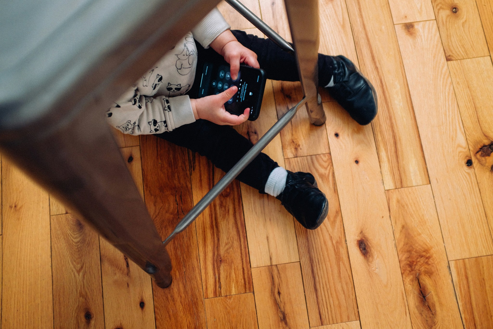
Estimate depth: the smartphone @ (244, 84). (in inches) The z-distance from the camera to the smartphone @ (244, 84) is 25.4 inches.
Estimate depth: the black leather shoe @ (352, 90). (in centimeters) Looking through the camera, the black leather shoe @ (352, 90) is about 72.7 centimeters away.
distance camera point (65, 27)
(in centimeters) The z-distance from the camera to point (65, 27) is 29.3 centimeters.
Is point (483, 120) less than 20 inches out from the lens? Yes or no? No
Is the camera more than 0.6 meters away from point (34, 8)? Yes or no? No
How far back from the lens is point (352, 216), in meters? Relative to the camera, point (352, 216) sits at a depth of 0.728 meters.
